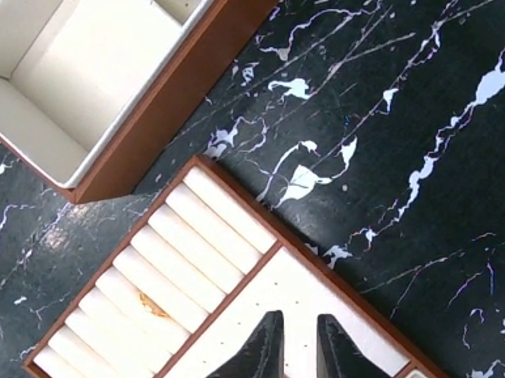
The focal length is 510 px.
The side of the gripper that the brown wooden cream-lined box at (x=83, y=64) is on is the left.
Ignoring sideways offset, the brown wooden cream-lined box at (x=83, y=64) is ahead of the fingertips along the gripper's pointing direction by 17cm.
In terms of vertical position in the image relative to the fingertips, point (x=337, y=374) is further down.
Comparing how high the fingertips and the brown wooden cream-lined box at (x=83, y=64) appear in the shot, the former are lower.
